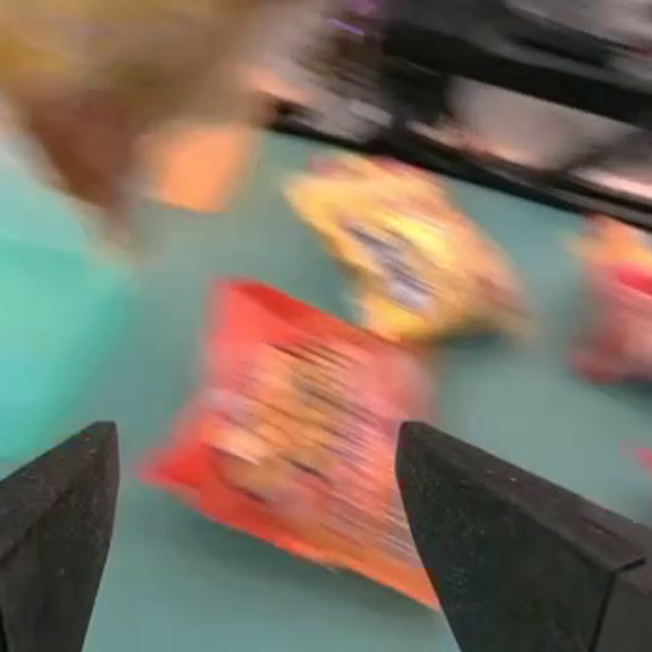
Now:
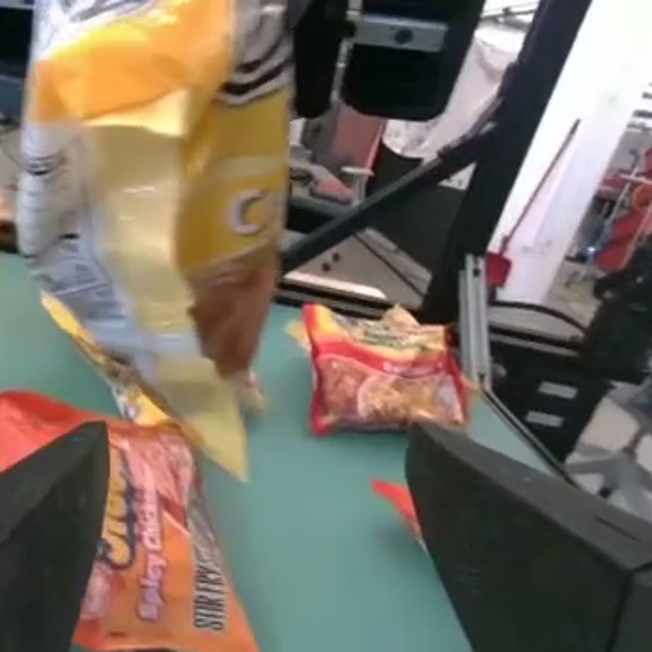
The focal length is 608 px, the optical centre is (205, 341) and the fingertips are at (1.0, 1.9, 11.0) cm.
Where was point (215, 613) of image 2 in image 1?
[403, 543]
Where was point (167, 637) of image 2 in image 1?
[352, 554]
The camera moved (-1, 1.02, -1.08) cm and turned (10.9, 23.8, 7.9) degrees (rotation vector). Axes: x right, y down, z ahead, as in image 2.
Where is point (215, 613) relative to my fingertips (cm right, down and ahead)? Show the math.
Same point in image 1: (403, 543)
Lens distortion: small
With the camera's turn undone = (403, 543) rotated by (-10.9, -23.8, -7.9) degrees = (183, 653)
Parallax in y = 653 - 613 = 40 px
Pixels from centre = 653 - 341 = 312 px
Depth = (focal length × move down - pixels from centre × move ahead) / parallax = (608 × 1.02 - 312 × (-1.08)) / 40 = (620.16 - (-336.96)) / 40 = 957.12 / 40 = 23.9 cm
Right of the camera = (x - centre x) × depth / focal length = (215 - 205) × 23.9 / 608 = 0.4 cm
Down from the camera = (y - centre y) × depth / focal length = (613 - 341) × 23.9 / 608 = 10.7 cm
Offset = (right, down, depth) - fingertips = (0.4, 10.7, 23.9) - (1.0, 1.9, 11.0) = (-0.6, 8.8, 12.9) cm
Between the fingers? no
